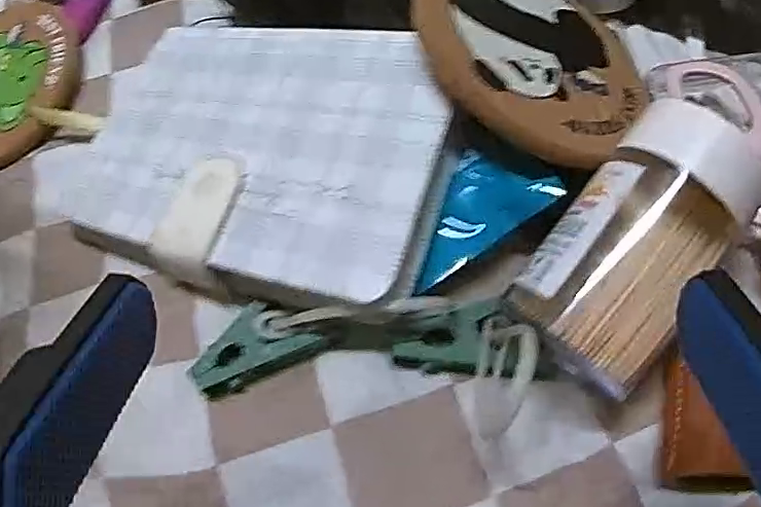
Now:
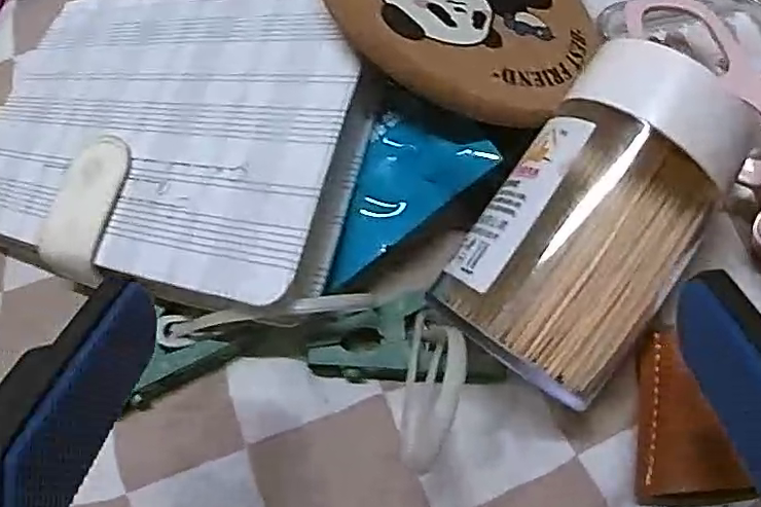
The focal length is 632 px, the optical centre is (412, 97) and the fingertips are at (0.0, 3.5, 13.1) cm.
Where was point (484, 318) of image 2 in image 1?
[547, 320]
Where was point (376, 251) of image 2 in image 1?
[457, 264]
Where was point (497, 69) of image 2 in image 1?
[564, 119]
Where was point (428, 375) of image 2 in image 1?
[494, 370]
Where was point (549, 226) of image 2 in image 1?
[602, 249]
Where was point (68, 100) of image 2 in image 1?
[176, 117]
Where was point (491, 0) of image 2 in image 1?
[560, 59]
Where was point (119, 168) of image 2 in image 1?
[232, 181]
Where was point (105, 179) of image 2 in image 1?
[219, 190]
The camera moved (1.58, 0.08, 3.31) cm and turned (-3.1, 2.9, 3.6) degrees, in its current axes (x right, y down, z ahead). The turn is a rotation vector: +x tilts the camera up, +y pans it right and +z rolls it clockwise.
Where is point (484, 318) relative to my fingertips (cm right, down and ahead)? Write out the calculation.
Match in image 1: (547, 320)
Lens distortion: too large to triangulate
Depth: about 13.4 cm
Right of the camera: about 1.6 cm
Down from the camera: about 4.9 cm
Offset = (right, down, depth) - fingertips = (1.6, 4.9, 13.4) - (0.0, 3.5, 13.1) = (1.6, 1.4, 0.3) cm
Between the fingers? maybe
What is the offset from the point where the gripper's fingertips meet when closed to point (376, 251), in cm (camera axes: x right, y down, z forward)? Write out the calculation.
Match in image 1: (457, 264)
Lens distortion: small
Corrected for the turn = (457, 264) rotated by (3.1, -2.9, -3.6) degrees = (434, 225)
Disparity in x = 434 - 376 = 58 px
Pixels from centre = 434 - 412 = 22 px
Depth = (focal length * move right - pixels from centre * move ahead) / disparity = (632 * 1.58 - 22 * 3.31) / 58 = (998.56 - 72.82) / 58 = 925.74 / 58 = 16.0 cm
Right of the camera = (x - centre x) * depth / focal length = (376 - 412) * 16.0 / 632 = -0.9 cm
Down from the camera = (y - centre y) * depth / focal length = (251 - 97) * 16.0 / 632 = 3.9 cm
Offset = (right, down, depth) - fingertips = (-0.9, 3.9, 16.0) - (0.0, 3.5, 13.1) = (-0.9, 0.4, 2.9) cm
Between the fingers? no
